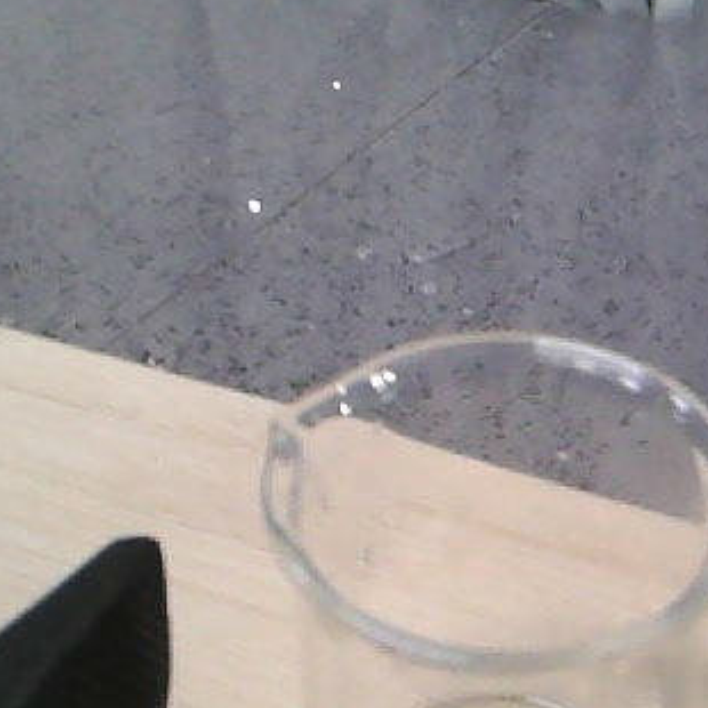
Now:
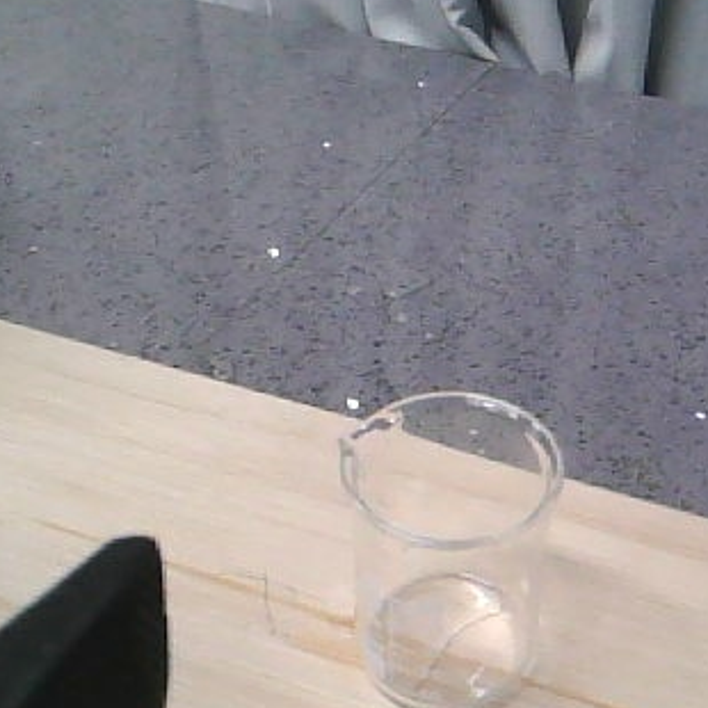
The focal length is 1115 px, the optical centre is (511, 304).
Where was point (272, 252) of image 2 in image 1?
[253, 205]
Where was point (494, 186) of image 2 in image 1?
[556, 130]
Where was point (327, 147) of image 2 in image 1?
[337, 87]
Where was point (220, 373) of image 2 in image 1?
[156, 361]
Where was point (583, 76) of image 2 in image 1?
[665, 13]
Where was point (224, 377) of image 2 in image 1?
[161, 366]
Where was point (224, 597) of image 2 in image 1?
out of view
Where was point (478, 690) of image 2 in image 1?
out of view
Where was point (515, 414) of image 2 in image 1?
[631, 382]
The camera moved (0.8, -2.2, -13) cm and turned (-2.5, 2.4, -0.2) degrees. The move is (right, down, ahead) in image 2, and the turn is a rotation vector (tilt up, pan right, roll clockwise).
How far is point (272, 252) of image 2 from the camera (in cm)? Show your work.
In image 1: (253, 205)
Lens distortion: small
Without the rotation = (253, 205) rotated by (2.5, -2.4, 0.2) degrees = (202, 153)
Disparity in y = 153 − 252 = -99 px
Pixels from centre = 153 − 304 = -151 px
Depth = (focal length × move down − pixels from centre × move ahead) / disparity = (1115 × (-2.2) − (-151) × (-13)) / (-99) = (-2453 − 1963) / (-99) = -4416 / (-99) = 44.6 cm
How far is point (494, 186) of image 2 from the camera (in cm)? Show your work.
In image 1: (556, 130)
Lens distortion: small
Without the rotation = (556, 130) rotated by (2.5, -2.4, 0.2) degrees = (510, 80)
Disparity in y = 80 − 186 = -106 px
Pixels from centre = 80 − 304 = -224 px
Depth = (focal length × move down − pixels from centre × move ahead) / disparity = (1115 × (-2.2) − (-224) × (-13)) / (-106) = (-2453 − 2912) / (-106) = -5365 / (-106) = 50.6 cm
